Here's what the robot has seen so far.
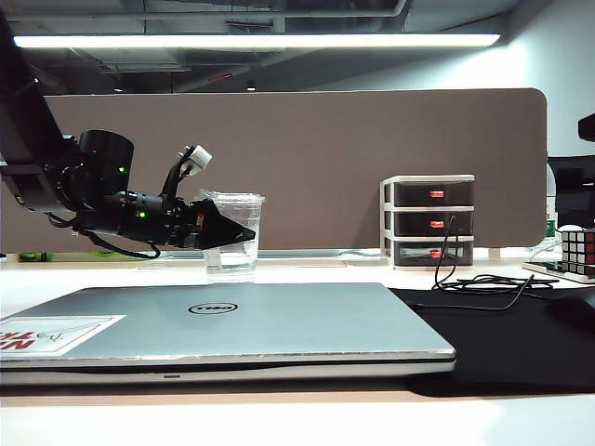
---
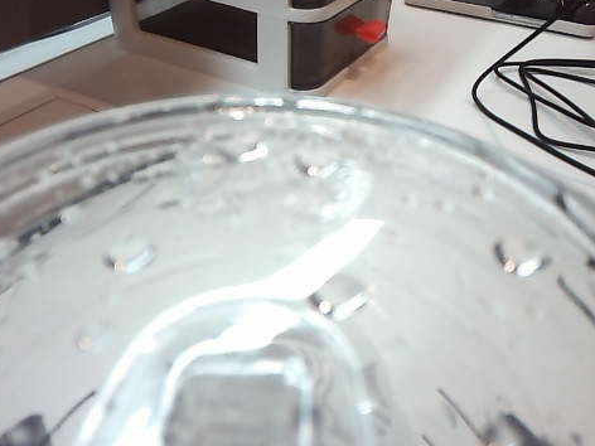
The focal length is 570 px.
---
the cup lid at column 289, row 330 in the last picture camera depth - 210 millimeters.
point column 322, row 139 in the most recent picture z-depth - 319 millimeters.
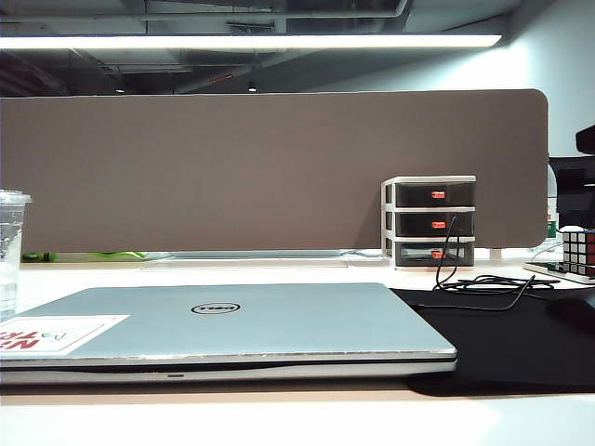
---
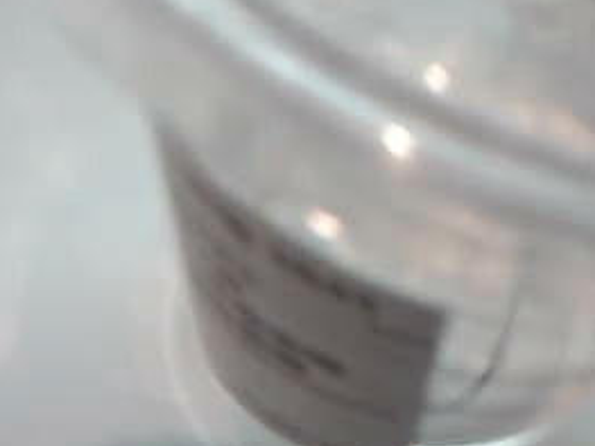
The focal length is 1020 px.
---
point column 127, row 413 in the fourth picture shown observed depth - 164 millimeters.
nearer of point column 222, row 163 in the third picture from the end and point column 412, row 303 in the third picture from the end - Point column 412, row 303 in the third picture from the end.
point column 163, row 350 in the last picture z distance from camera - 169 millimeters.
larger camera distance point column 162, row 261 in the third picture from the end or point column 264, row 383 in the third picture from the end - Point column 162, row 261 in the third picture from the end.
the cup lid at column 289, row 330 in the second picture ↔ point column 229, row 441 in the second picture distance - 46 millimeters.
